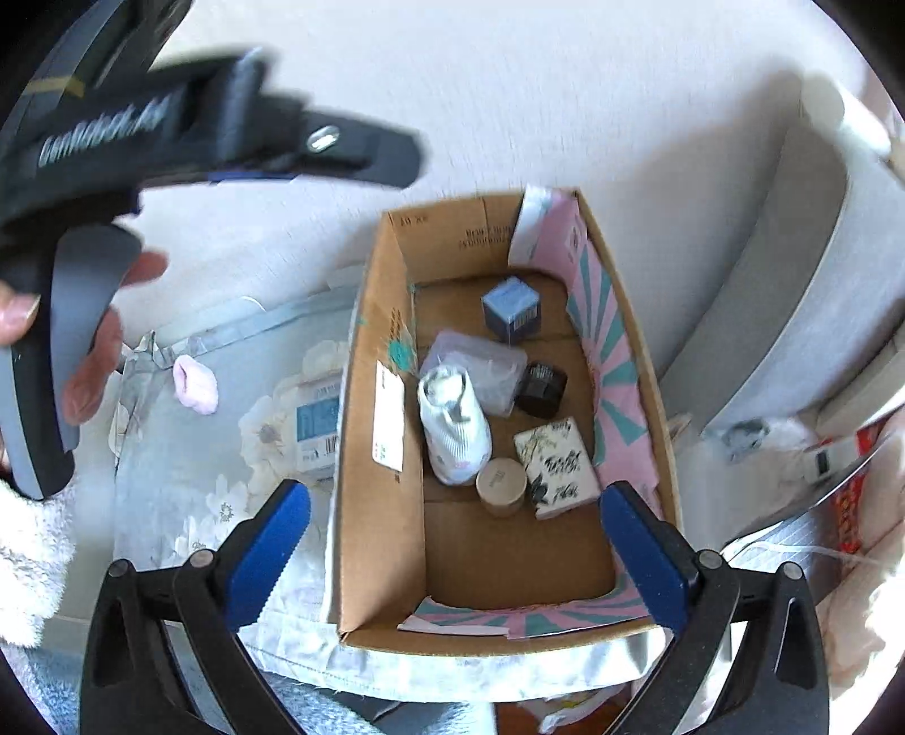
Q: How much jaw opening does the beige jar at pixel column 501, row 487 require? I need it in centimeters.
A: 3.2 centimeters
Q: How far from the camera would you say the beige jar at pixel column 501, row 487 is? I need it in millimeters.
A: 213 millimeters
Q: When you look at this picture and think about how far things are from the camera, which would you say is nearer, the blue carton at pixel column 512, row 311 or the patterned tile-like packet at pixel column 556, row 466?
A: the patterned tile-like packet
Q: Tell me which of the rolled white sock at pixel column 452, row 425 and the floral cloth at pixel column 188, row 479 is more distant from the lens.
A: the floral cloth
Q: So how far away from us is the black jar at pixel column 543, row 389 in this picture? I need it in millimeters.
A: 240 millimeters
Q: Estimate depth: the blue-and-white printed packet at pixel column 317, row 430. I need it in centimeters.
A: 26.8 centimeters
